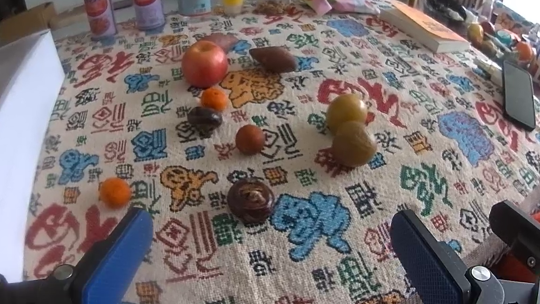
<question>The red apple less wide than 0.1 metres? (yes/no)</question>
<answer>yes</answer>
<question>Give me the range from the camera to the phone.</question>
<answer>0.406 metres</answer>
<question>Planning a pinch grasp on the brown round fruit at pixel <251, 138>: how wide is it?</question>
<answer>0.029 metres</answer>
<question>As seen in the photo, which lies farther from the camera: the brown round fruit at pixel <251, 138> or the book?</question>
<answer>the book</answer>
<question>How far is the red apple at pixel <204, 60> from the brown round fruit at pixel <251, 138>?</question>
<answer>0.144 metres</answer>
